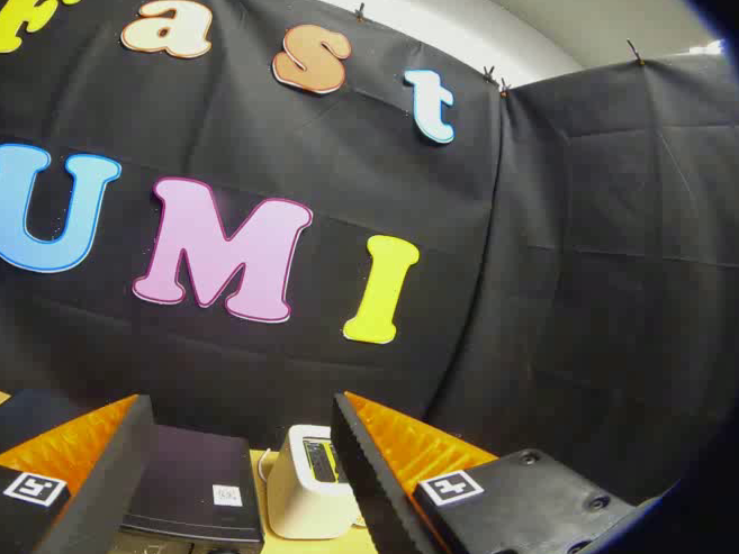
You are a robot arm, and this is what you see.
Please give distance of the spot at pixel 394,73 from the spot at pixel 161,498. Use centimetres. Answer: approx. 122.0cm
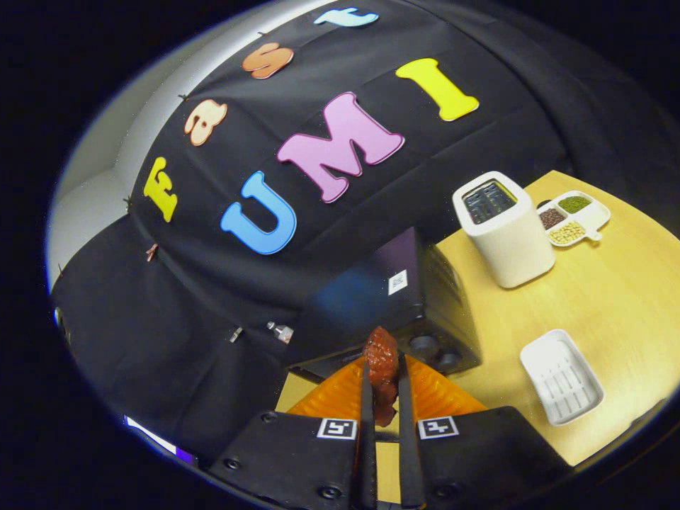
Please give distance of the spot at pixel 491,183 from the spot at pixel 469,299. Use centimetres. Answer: approx. 27.3cm
